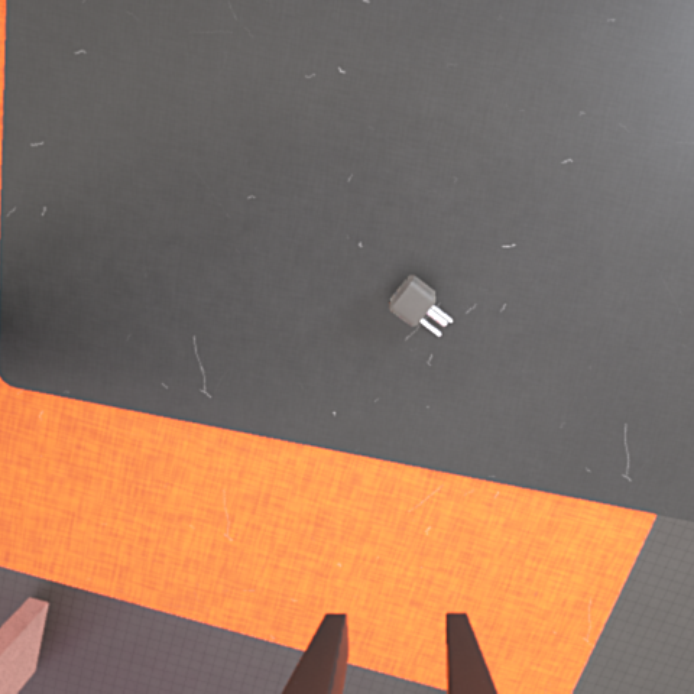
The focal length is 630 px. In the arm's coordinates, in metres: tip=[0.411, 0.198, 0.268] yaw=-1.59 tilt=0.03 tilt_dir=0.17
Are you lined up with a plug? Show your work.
Plug: pixel (417, 304)
Spot straight below the gripper: (423, 329)
Offset right in the picture ≈ -0.003 m
Offset up in the picture ≈ 0.026 m
Picture right, in the arm's axes = (cos(yaw), sin(yaw)) = (cos(-1.59), sin(-1.59)) = (-0.019, -1.000)
Picture up, in the arm's axes = (-sin(yaw), cos(yaw)) = (1.000, -0.019)
Move = offset right · picture right + offset up · picture up = -0.003 · (-0.019, -1.000) + 0.026 · (1.000, -0.019) = (0.026, 0.003) m
New position = tip + move = (0.411, 0.198) + (0.026, 0.003) = (0.437, 0.201) m
Distance to move = √(0.026² + 0.003²) = 0.026 m
Lined up (within 0.02 m)? 0.026 ≥ 0.02, so no
